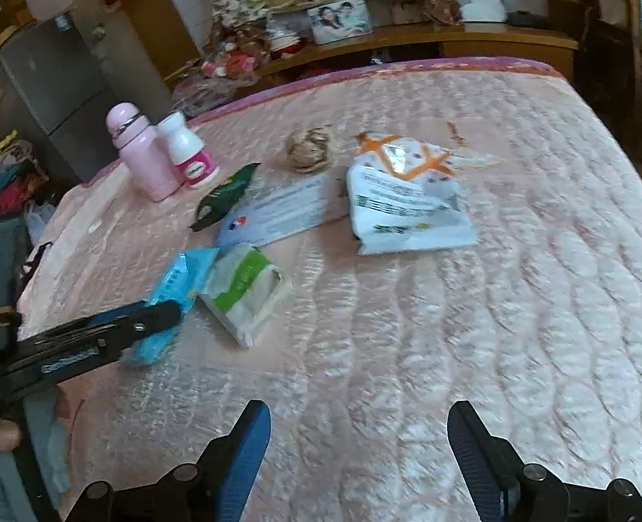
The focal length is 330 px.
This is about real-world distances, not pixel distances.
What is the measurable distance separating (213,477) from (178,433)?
5.69 inches

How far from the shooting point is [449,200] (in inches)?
8.64

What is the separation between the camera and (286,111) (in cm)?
51.5

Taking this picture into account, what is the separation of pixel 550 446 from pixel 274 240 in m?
0.238

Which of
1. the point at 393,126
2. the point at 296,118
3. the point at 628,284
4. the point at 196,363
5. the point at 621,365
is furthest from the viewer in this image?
the point at 296,118

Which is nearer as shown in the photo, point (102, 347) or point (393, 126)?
point (102, 347)

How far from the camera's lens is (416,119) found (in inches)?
13.82

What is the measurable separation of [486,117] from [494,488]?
37.6 cm

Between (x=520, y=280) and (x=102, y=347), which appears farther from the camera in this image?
(x=520, y=280)

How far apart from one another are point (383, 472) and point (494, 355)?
0.083 m

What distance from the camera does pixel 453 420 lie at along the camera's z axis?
92 mm

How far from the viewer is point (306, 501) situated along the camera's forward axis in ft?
0.429

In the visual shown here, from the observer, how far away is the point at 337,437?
0.491 feet

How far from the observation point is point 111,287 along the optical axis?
348 millimetres

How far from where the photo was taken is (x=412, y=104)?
0.387 m

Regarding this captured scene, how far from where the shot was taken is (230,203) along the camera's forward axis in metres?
0.300

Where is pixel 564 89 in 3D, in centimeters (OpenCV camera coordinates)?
(34.6, -28.6, 34.3)

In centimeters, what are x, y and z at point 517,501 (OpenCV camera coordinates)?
(4.4, 5.2, 4.9)

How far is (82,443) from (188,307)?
17.5cm

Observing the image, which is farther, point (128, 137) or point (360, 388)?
point (128, 137)

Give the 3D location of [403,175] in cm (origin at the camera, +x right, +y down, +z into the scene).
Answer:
(6.0, -6.7, 23.8)

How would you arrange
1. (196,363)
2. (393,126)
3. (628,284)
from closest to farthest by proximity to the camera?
(628,284) < (196,363) < (393,126)

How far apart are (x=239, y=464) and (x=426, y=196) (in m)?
0.210
